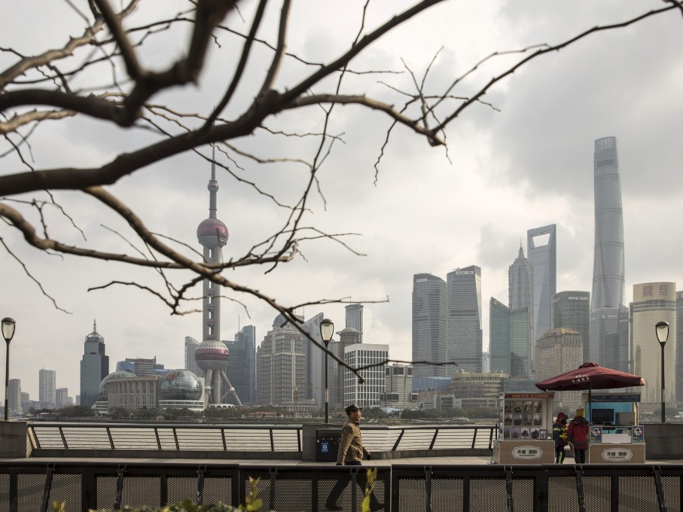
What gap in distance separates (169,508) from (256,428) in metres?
16.4

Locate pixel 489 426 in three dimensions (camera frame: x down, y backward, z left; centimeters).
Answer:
(485, -2229, -422)

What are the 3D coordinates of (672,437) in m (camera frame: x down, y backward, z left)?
(5.11, -21.97, -9.30)

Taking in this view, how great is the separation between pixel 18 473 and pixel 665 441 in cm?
1886

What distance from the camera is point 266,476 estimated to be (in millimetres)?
7836

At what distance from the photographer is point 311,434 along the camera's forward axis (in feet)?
66.5

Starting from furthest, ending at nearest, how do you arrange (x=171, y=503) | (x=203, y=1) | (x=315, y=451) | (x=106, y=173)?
(x=315, y=451) > (x=171, y=503) > (x=106, y=173) > (x=203, y=1)

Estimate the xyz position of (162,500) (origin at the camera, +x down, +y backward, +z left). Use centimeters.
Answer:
(244, -787, 179)

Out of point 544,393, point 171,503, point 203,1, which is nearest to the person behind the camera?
point 203,1

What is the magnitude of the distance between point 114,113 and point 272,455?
1937 cm

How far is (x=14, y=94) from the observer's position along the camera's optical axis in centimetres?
333

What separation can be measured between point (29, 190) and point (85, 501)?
5.28 m

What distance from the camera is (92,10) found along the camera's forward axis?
553 cm

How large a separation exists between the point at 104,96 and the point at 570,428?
14913 mm

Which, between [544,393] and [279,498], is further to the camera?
[544,393]

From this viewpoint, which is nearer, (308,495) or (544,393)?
(308,495)

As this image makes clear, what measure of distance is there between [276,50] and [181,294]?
183 centimetres

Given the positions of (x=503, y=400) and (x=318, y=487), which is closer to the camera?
(x=318, y=487)

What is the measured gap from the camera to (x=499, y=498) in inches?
316

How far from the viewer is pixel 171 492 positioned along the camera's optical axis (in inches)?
313

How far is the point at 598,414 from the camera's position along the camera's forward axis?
25043 millimetres

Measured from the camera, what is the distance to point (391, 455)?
21.6 meters

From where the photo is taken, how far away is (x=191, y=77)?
106 inches
